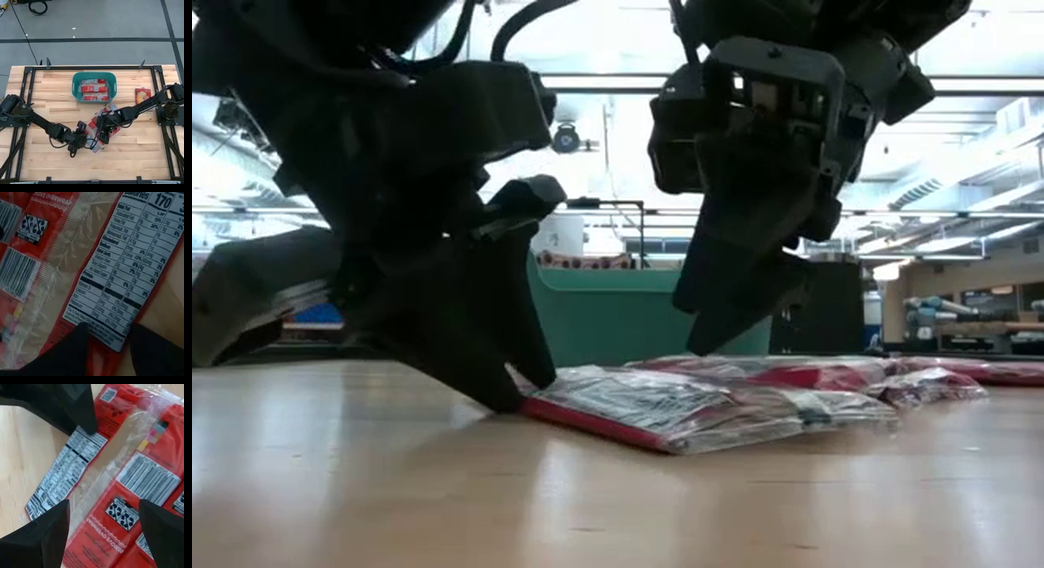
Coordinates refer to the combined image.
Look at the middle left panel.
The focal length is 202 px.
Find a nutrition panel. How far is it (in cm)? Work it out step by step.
Pixel: (112, 343)
Opposite edges: (101, 236), (163, 269)
Size in the image = √((163 - 101)² + (269 - 236)²) = 70 px
Physical size ≈ 4.0 cm
Distance from the camera = focal length × physical size / size in the image = 202 × 4.0 / 70 = 11.5 cm
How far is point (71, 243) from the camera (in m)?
0.124
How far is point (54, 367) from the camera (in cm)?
6.1
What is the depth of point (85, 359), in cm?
8.9
